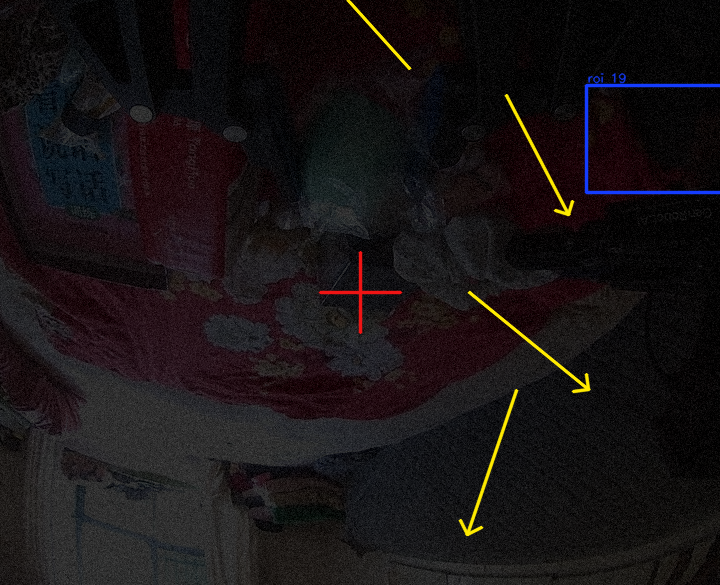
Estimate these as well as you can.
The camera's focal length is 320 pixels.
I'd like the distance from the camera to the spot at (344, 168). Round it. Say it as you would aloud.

nine centimetres

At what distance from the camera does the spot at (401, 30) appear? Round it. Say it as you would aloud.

fifteen centimetres

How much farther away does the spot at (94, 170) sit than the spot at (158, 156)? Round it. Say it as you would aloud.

seven centimetres

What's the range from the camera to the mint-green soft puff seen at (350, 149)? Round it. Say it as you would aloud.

nine centimetres

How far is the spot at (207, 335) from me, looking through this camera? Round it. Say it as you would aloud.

forty-three centimetres

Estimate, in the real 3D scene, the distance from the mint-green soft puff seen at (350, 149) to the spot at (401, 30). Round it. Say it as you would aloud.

fourteen centimetres

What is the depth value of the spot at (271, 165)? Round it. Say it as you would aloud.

nine centimetres

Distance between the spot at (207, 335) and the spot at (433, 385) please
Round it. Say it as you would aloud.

forty-three centimetres

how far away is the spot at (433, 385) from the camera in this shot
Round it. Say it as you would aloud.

sixty-one centimetres

